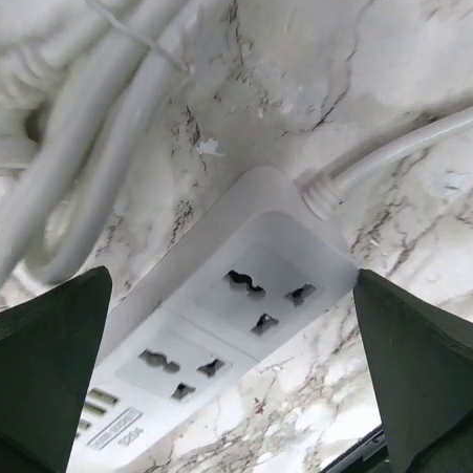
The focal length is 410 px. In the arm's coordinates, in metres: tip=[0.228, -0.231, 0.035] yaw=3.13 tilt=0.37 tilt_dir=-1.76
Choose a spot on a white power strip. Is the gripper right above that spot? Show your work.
White power strip: pixel (259, 267)
Spot straight below the gripper: (231, 278)
Offset right in the image ≈ 0.009 m
Offset up in the image ≈ 0.011 m
Image right, in the arm's axes = (cos(yaw), sin(yaw)) = (cos(3.13), sin(3.13)) = (-1.000, 0.012)
Image up, in the arm's axes = (-sin(yaw), cos(yaw)) = (-0.012, -1.000)
Move = offset right × image right + offset up × image up = 0.009 × (-1.000, 0.012) + 0.011 × (-0.012, -1.000) = (-0.009, -0.011) m
Goal = tip + move = (0.228, -0.231) + (-0.009, -0.011) = (0.219, -0.242) m
Distance to move = √((-0.009)² + (-0.011)²) = 0.014 m
Lined up (within 0.02 m)? 0.014 < 0.02, so yes
